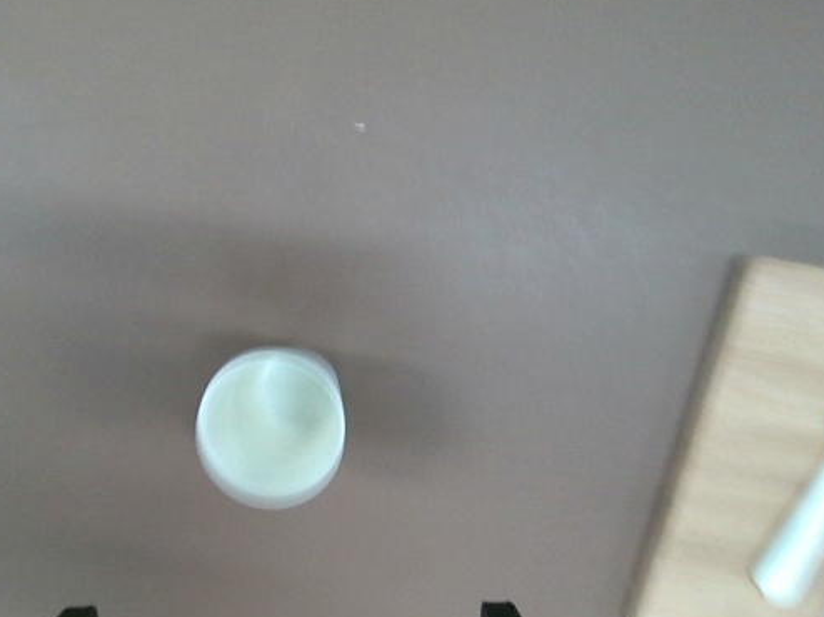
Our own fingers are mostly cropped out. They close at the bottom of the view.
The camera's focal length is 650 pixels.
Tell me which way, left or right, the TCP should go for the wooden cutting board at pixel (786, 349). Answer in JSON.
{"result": "right"}
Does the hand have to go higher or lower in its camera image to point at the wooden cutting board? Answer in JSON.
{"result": "up"}
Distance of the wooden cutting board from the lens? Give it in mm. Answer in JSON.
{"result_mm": 362}
